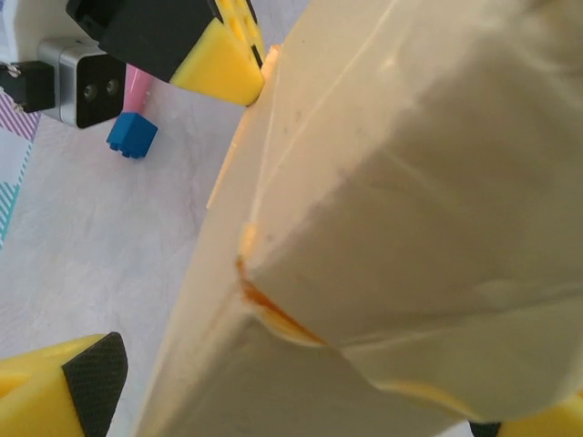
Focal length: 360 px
How far across, left or right, is the pink stick at (138, 81) from the jaws? A rough figure will do.
Answer: Should be 17 cm left.
how much further forward from the gripper tips to the pink stick at (138, 81)
A rough figure will do.
Answer: Something like 38 cm.
